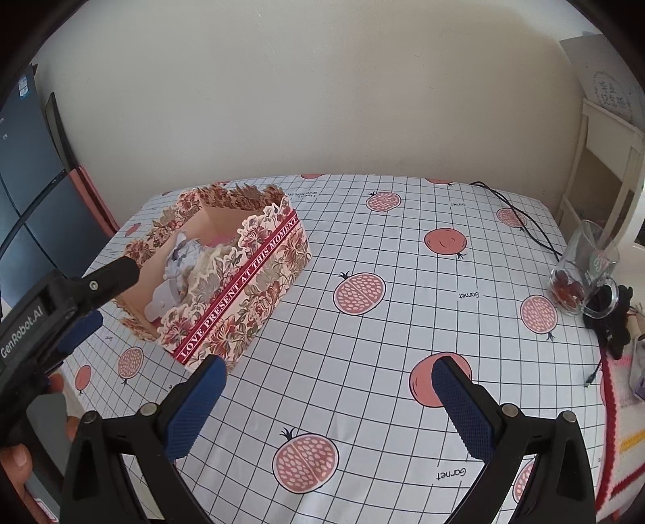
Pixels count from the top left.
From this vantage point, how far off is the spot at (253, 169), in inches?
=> 25.8 inches.
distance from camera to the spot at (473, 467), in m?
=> 0.158 meters.
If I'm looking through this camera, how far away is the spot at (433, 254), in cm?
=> 33.9 centimeters.
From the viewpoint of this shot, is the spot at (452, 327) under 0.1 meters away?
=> Nope.
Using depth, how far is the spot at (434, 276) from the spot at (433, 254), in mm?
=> 42 millimeters.
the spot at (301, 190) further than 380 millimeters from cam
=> Yep.
